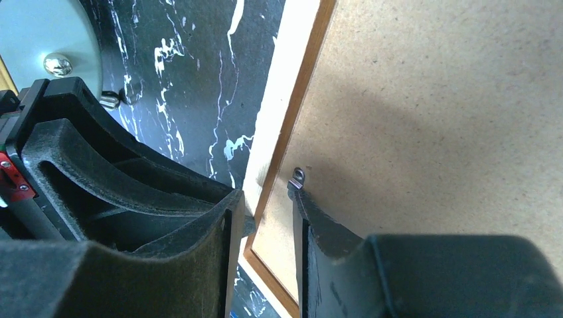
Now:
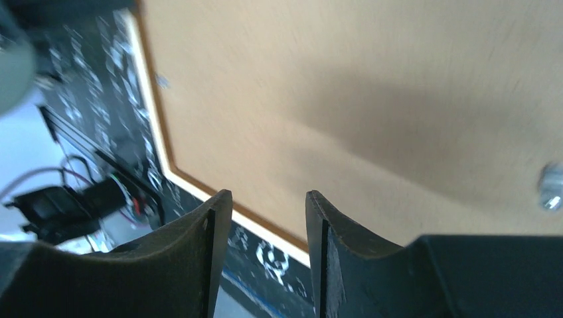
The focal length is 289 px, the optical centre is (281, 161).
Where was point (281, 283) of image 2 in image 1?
out of view
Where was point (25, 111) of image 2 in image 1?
hidden
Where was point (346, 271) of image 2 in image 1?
on the gripper
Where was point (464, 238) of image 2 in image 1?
on the gripper
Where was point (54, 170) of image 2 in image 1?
hidden
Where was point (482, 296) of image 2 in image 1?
on the gripper
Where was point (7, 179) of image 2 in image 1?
hidden
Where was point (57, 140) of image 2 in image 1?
hidden
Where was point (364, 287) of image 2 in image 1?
on the gripper
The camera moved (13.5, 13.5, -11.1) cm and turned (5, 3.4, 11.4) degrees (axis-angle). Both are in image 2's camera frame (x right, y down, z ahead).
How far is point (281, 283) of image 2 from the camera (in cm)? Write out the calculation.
Same point in image 1: out of view, so can't triangulate
Depth ≈ 32.3 cm
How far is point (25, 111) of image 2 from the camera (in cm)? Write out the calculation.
Same point in image 1: hidden, so can't triangulate
Depth ≈ 58.8 cm
